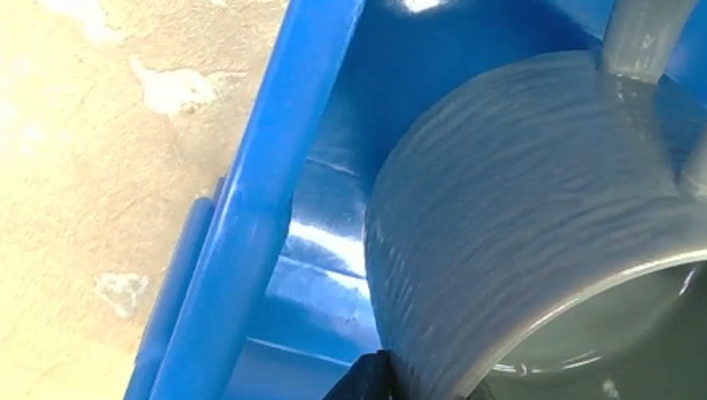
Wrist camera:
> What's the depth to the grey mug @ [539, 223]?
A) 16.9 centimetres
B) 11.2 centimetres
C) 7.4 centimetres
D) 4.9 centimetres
B)
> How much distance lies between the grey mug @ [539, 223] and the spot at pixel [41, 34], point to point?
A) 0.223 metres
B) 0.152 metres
B)
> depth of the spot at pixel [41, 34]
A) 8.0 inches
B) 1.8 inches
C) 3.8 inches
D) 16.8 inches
A)
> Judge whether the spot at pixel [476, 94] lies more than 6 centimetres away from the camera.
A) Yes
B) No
A)
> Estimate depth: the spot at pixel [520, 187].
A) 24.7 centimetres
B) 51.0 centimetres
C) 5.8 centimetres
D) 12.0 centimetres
D)
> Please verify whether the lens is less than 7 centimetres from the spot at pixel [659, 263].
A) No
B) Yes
A)
